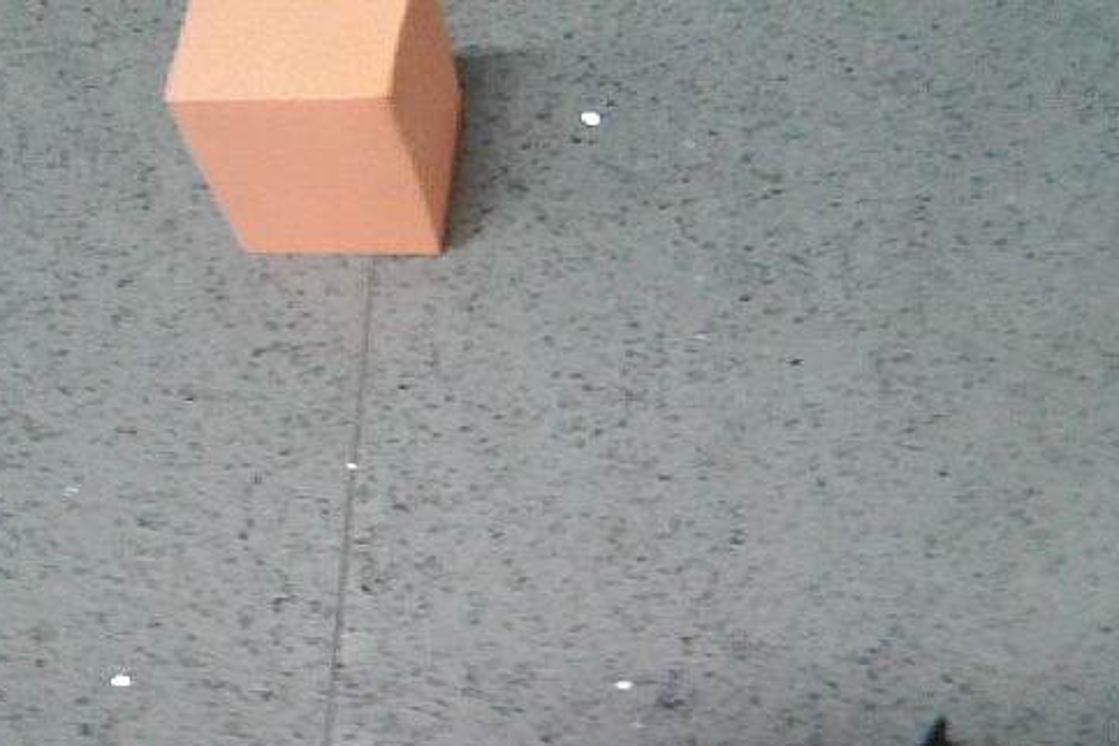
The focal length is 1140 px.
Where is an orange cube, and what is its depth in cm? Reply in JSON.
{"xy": [311, 105], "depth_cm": 28.7}
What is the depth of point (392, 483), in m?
0.308
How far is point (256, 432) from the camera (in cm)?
31.9
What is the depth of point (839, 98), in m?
0.346
